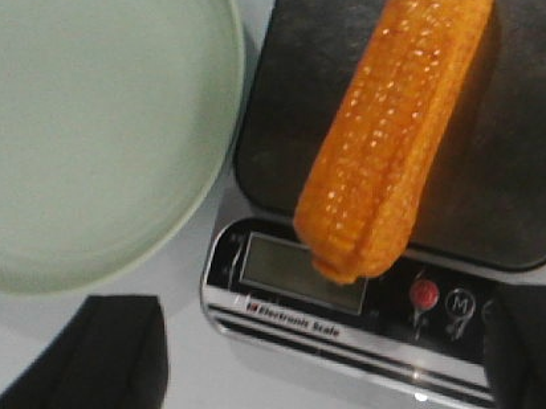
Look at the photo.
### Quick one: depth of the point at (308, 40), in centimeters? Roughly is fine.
27 cm

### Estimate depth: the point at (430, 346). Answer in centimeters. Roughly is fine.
26 cm

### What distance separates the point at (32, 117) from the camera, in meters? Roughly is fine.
0.34 m

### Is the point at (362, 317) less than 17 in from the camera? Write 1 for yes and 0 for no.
1

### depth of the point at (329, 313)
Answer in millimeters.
276 mm

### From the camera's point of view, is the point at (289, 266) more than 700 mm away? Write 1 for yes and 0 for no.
0

